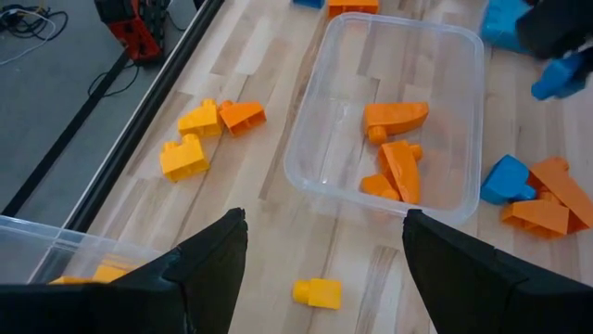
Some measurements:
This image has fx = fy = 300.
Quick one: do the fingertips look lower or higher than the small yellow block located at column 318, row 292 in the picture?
In the picture, the fingertips appear higher than the small yellow block located at column 318, row 292.
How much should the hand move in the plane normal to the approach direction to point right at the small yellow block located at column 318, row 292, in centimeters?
The gripper should go 1.2 cm to the right and 20.4 cm down.
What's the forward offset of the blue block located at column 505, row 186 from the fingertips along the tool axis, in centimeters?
It's 26.8 cm.
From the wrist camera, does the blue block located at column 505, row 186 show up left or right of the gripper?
Right, that's it.
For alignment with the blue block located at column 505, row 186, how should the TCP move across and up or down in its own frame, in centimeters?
To center the blue block located at column 505, row 186 on the tool axis, the gripper moves 26.3 cm to the right and 10.1 cm down.
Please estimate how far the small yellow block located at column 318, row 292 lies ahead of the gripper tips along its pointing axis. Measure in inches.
Still 7.5 in.
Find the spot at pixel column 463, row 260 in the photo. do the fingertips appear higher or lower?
In the photo, the fingertips appear higher than the spot at pixel column 463, row 260.
